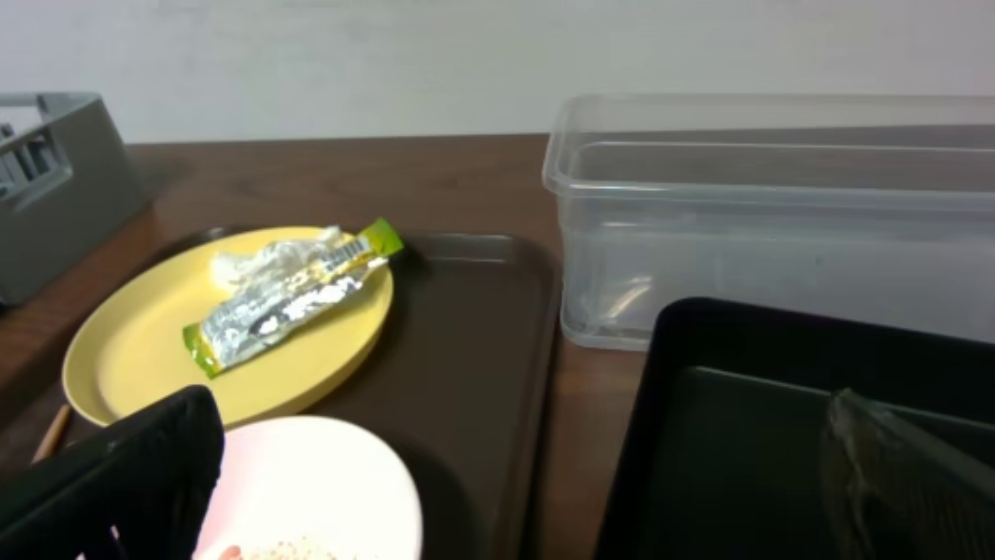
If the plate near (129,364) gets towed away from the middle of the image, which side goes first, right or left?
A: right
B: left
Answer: B
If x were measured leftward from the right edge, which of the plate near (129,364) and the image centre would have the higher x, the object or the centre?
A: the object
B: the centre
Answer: A
